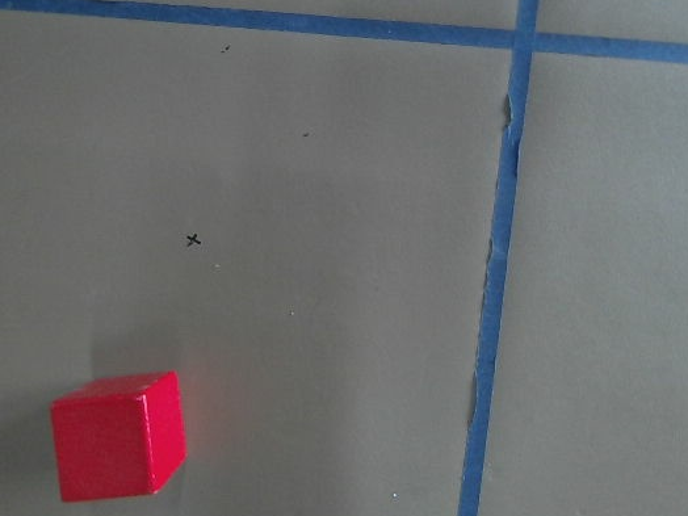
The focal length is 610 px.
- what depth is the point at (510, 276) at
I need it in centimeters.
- 32.6 centimeters
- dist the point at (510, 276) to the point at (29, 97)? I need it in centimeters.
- 28.5 centimeters
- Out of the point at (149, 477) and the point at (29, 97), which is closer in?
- The point at (149, 477)
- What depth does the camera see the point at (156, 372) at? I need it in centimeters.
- 33.8 centimeters
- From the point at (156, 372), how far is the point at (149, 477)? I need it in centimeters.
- 6.6 centimeters
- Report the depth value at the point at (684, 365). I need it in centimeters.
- 32.4 centimeters
